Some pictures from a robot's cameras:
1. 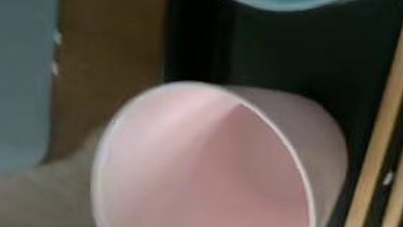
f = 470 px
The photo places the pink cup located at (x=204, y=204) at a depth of 0.180 metres.
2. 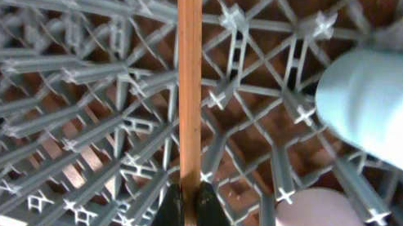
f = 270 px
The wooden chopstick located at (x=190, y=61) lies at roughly 0.081 metres from the camera.
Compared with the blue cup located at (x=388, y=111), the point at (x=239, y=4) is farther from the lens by 0.089 metres.
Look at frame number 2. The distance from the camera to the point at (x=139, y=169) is 0.279 metres.
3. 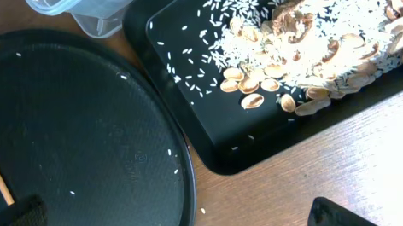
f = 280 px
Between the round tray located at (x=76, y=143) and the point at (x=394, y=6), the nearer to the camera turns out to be the point at (x=394, y=6).
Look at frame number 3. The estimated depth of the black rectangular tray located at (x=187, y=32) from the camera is 0.285 metres.
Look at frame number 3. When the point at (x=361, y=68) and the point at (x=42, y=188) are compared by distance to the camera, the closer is the point at (x=361, y=68).
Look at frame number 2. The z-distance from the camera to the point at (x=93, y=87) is 0.267 metres.
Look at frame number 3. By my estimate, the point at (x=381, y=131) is 0.283 metres from the camera.
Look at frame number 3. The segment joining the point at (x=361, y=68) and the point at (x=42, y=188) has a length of 0.386 metres.
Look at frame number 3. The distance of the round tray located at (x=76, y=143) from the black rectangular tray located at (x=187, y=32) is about 0.185 metres.
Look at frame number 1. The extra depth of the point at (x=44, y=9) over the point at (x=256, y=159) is 0.069 metres.
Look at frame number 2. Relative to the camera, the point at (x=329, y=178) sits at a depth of 0.247 metres.
